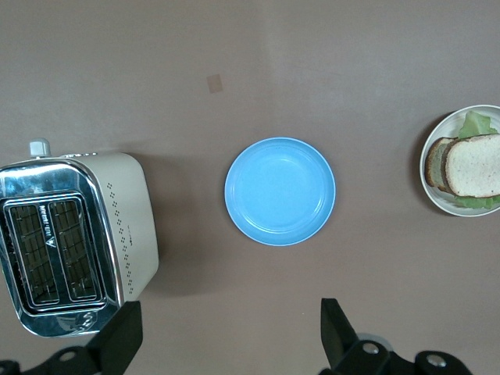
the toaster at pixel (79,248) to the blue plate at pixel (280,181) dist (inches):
13
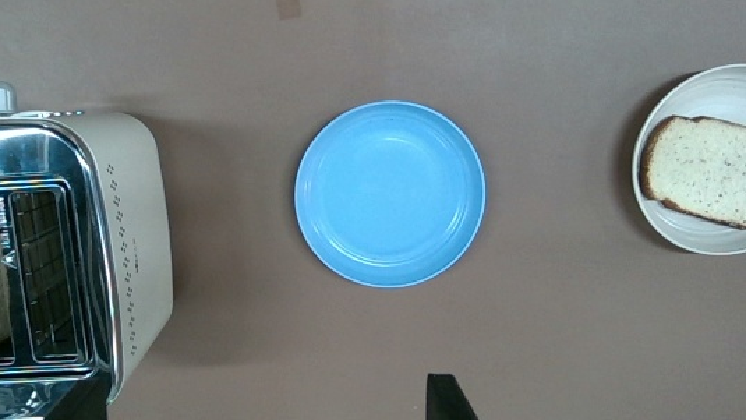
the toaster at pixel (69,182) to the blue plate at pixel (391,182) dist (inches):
13
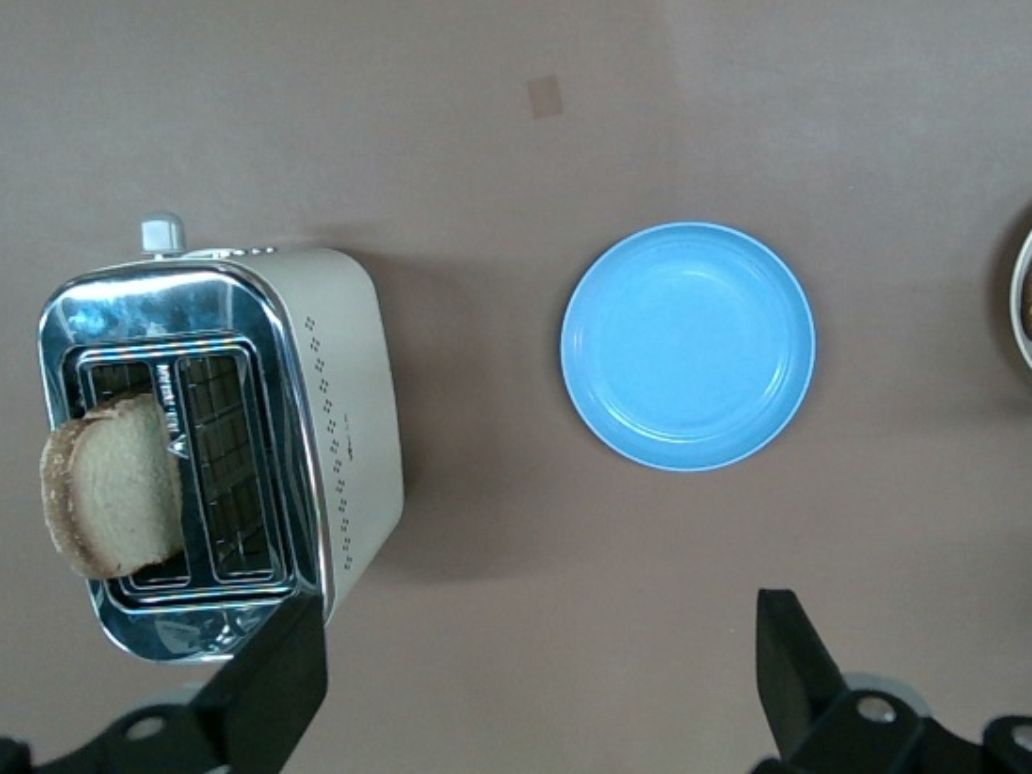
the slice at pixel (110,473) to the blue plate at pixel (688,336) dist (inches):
16
